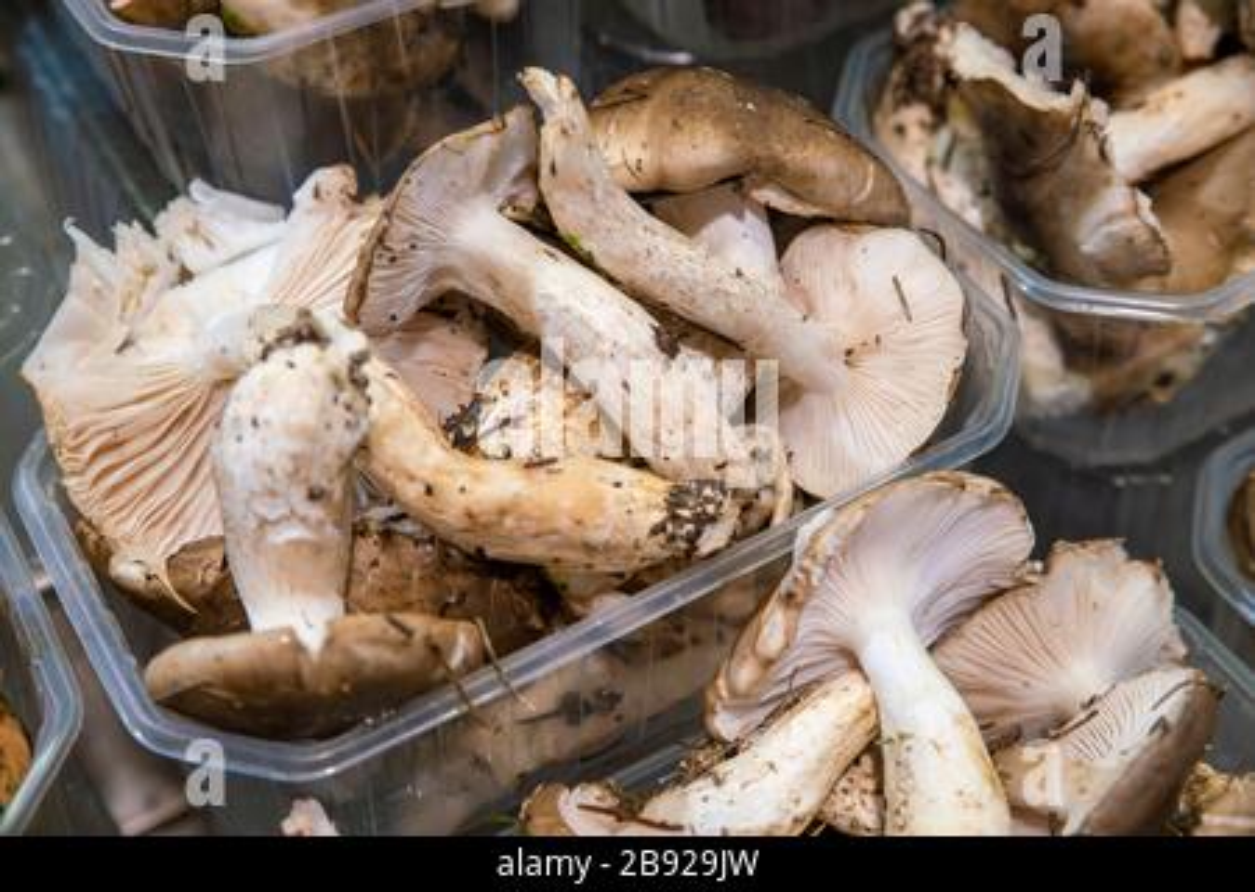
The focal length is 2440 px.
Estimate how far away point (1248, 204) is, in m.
0.54
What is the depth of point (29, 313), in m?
0.58
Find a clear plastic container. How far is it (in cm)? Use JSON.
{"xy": [492, 703], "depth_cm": 45.7}
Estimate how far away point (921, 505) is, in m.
0.43
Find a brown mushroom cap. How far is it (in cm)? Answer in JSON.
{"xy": [308, 678], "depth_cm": 41.9}
